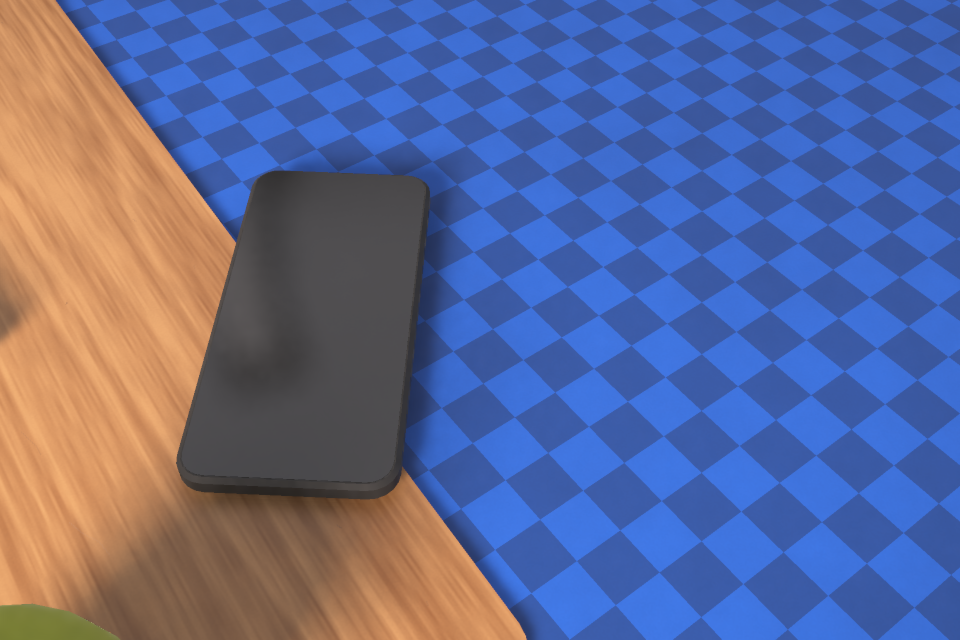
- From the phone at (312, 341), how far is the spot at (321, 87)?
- In the real scene, the phone at (312, 341) and the spot at (321, 87) are separated by 15.7 centimetres, point to point.
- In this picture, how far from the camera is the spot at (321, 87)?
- The spot at (321, 87) sits 45.8 centimetres from the camera.
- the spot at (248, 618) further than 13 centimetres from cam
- yes
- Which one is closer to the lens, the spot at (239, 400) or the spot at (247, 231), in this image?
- Comparing how far the spot at (239, 400) and the spot at (247, 231) are from the camera, the nearer is the spot at (239, 400).
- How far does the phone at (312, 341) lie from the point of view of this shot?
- The camera is separated from the phone at (312, 341) by 34.8 centimetres.
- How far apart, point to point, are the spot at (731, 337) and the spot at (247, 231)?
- From the spot at (731, 337) to the spot at (247, 231) it is 18.2 centimetres.
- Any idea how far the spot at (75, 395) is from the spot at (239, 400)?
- The vector from the spot at (75, 395) to the spot at (239, 400) has a length of 5.8 centimetres.
